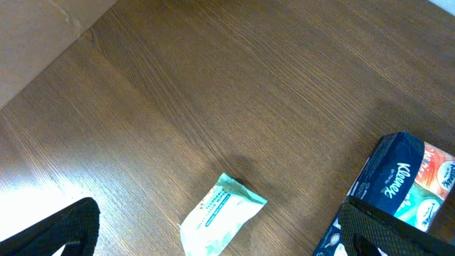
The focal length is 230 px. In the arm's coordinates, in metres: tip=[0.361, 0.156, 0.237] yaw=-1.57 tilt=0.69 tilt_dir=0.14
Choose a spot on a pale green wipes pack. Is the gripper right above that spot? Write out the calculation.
Pale green wipes pack: at (231, 203)
Going straight down, the gripper lands at: (244, 191)
Offset right in the image ~ -0.016 m
Offset up in the image ~ -0.015 m
Image right, in the arm's axes = (cos(yaw), sin(yaw)) = (cos(-1.57), sin(-1.57)) = (0.001, -1.000)
Image up, in the arm's axes = (-sin(yaw), cos(yaw)) = (1.000, 0.001)
Move = offset right * image right + offset up * image up = -0.016 * (0.001, -1.000) + (-0.015) * (1.000, 0.001) = (-0.015, 0.016) m
Target = tip + move = (0.361, 0.156) + (-0.015, 0.016) = (0.346, 0.172) m
Length of the move = sqrt((-0.015)**2 + 0.016**2) = 0.022 m
Lined up (within 0.02 m)? 0.022 >= 0.02, so no
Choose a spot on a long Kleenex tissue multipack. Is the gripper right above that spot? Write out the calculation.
Long Kleenex tissue multipack: at (403, 183)
Going straight down, the gripper lands at: (244, 191)
Offset right in the image ~ 0.180 m
Offset up in the image ~ 0.012 m
Image right, in the arm's axes = (cos(yaw), sin(yaw)) = (cos(-1.57), sin(-1.57)) = (0.001, -1.000)
Image up, in the arm's axes = (-sin(yaw), cos(yaw)) = (1.000, 0.001)
Move = offset right * image right + offset up * image up = 0.180 * (0.001, -1.000) + 0.012 * (1.000, 0.001) = (0.012, -0.180) m
Target = tip + move = (0.361, 0.156) + (0.012, -0.180) = (0.373, -0.024) m
Length of the move = sqrt(0.012**2 + (-0.180)**2) = 0.180 m
Lined up (within 0.02 m)? 0.180 >= 0.02, so no
